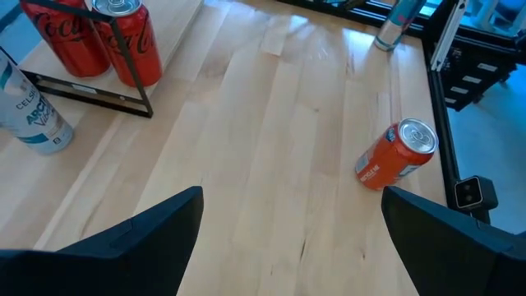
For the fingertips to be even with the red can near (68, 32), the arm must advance 26.3cm.
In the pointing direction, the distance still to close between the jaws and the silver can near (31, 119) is 21.7cm.
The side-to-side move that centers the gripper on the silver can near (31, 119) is 29.6cm to the left.
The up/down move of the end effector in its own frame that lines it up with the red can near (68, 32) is 8.2cm up.
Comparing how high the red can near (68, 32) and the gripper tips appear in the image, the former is higher.
